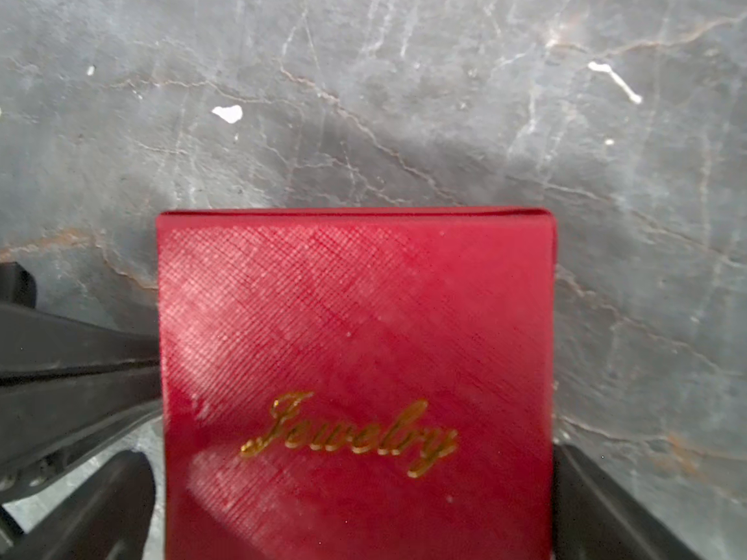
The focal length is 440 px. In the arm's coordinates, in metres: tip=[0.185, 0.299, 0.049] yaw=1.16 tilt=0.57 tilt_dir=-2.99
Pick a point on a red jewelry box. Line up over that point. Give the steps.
Red jewelry box: at (355, 346)
Going straight down, the gripper lands at: (347, 469)
Offset right in the image ≈ 0.003 m
Offset up in the image ≈ 0.026 m
Image right, in the arm's axes = (cos(yaw), sin(yaw)) = (cos(1.16), sin(1.16)) = (0.399, 0.917)
Image up, in the arm's axes = (-sin(yaw), cos(yaw)) = (-0.917, 0.399)
Move = offset right × image right + offset up × image up = 0.003 × (0.399, 0.917) + 0.026 × (-0.917, 0.399) = (-0.023, 0.013) m
Goal = tip + move = (0.185, 0.299) + (-0.023, 0.013) = (0.162, 0.312) m
Distance to move = √((-0.023)² + 0.013²) = 0.026 m
Lined up before moving (within 0.02 m)? 0.026 ≥ 0.02, so no
